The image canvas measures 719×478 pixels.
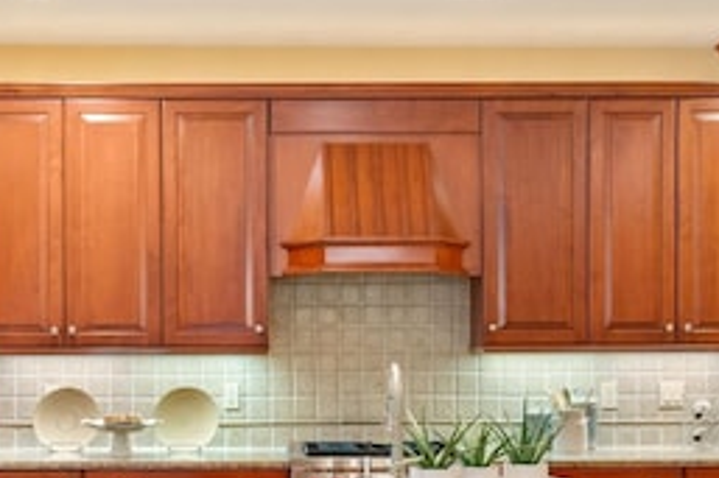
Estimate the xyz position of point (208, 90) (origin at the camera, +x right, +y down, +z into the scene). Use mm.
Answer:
(-637, -616, 5037)

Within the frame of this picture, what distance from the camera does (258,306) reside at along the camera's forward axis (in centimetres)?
498

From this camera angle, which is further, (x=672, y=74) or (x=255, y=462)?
(x=672, y=74)

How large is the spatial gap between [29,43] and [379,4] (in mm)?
1577

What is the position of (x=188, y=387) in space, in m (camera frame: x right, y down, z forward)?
(-0.76, 0.66, 5.19)

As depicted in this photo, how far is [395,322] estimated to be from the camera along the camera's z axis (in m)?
5.33

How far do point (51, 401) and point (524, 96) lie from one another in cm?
241

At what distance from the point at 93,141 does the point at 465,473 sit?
2.76 metres

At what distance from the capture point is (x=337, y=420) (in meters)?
5.25

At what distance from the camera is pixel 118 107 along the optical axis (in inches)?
197

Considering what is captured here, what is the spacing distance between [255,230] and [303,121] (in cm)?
50

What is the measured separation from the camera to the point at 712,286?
5.12m

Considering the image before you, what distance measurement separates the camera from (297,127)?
507 cm

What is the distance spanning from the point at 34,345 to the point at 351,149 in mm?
1560

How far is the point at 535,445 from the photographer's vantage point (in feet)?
9.57

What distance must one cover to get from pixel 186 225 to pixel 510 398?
1637 mm

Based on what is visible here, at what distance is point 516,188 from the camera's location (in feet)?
16.8

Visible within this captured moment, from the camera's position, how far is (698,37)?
5.40 m

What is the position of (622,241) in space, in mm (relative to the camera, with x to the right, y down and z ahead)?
(1104, 19, 5124)
